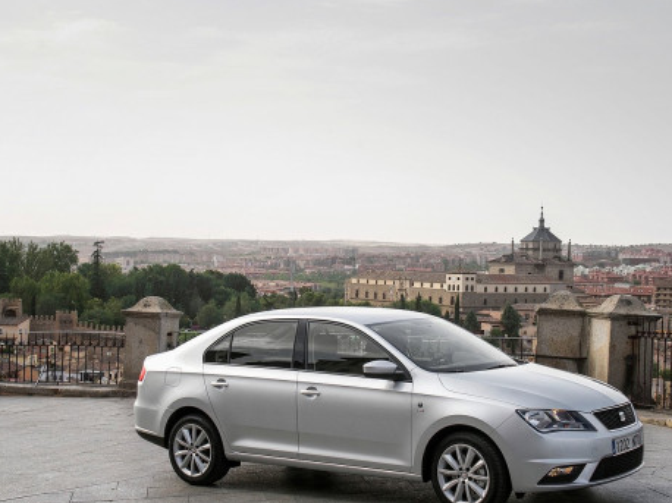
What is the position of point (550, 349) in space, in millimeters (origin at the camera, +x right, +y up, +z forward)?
(2846, -1303, 12642)

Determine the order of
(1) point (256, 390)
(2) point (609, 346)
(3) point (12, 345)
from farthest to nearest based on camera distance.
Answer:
1. (3) point (12, 345)
2. (2) point (609, 346)
3. (1) point (256, 390)

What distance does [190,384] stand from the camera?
7.78 m

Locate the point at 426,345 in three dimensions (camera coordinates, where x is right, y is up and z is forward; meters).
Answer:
(0.67, -0.70, 7.15)

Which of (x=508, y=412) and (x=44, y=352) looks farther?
(x=44, y=352)

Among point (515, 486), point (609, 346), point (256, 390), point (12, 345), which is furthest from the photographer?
point (12, 345)

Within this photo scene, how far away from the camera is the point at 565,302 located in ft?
41.3

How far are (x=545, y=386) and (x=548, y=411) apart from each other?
0.34m

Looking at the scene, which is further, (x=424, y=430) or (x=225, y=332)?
(x=225, y=332)

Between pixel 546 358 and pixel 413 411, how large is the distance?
641 centimetres

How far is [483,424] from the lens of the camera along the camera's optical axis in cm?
637

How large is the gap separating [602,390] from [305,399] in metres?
2.17

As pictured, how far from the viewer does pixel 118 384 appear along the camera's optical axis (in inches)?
565

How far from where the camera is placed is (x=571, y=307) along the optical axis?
41.0ft

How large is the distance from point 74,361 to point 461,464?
15781mm

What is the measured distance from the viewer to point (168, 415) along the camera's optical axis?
7861 mm

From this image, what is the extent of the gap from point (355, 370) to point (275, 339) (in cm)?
80

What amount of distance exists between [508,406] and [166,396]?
297 cm

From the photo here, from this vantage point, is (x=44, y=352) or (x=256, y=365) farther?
(x=44, y=352)

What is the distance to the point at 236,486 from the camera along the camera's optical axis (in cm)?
775

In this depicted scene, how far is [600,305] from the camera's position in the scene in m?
12.4

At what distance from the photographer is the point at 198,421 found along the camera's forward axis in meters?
7.74

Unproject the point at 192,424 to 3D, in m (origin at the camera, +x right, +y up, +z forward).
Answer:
(-1.16, -1.40, 7.78)
